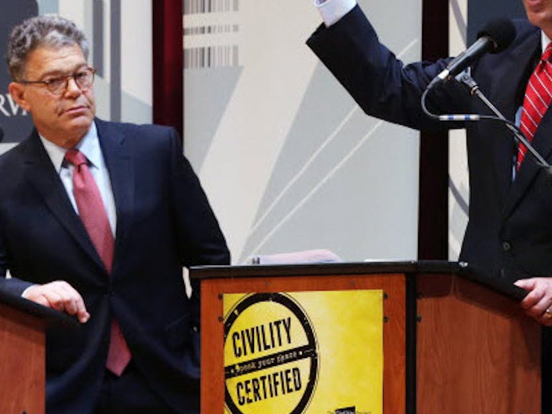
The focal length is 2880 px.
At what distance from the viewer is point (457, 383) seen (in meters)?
5.64

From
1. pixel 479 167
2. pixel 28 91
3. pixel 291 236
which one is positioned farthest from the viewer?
pixel 291 236

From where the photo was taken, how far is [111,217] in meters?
7.77

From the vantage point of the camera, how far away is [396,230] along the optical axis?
9374mm

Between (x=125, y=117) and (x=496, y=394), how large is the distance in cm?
441

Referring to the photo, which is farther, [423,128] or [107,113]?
[107,113]

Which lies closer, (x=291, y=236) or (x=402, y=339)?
(x=402, y=339)

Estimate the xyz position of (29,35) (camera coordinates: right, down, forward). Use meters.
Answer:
(-0.70, -0.49, 8.13)

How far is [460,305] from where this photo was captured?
567 centimetres

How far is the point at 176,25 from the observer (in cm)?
998

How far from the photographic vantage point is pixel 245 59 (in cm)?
976

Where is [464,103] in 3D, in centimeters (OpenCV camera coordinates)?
(46, -25, 695)

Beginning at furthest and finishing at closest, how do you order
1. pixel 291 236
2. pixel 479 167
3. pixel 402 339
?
pixel 291 236 → pixel 479 167 → pixel 402 339

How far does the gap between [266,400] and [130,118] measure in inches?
173

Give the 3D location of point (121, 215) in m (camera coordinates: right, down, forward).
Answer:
(-0.41, 0.02, 7.65)

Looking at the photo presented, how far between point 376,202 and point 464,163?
43 centimetres

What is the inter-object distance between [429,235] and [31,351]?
301 cm

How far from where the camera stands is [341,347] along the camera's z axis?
5.64 meters

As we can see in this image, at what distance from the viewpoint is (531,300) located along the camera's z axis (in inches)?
229

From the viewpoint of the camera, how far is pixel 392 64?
7023 millimetres

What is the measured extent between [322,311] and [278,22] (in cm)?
413

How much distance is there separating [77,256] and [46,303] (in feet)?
2.14

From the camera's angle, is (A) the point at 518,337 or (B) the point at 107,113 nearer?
(A) the point at 518,337
